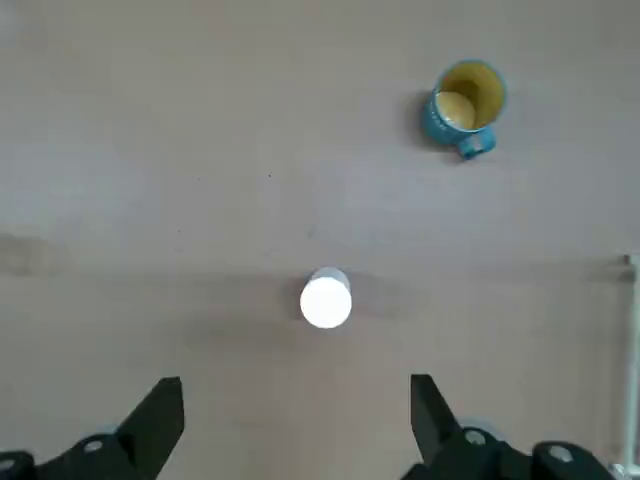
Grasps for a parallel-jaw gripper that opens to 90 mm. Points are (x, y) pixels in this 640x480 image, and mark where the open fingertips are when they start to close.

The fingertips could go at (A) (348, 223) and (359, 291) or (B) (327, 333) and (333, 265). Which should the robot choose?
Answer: B

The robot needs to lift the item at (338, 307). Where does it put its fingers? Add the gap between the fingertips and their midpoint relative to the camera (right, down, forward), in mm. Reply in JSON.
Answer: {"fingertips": [[294, 293], [357, 305]], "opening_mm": 76, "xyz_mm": [6, 68, 459]}

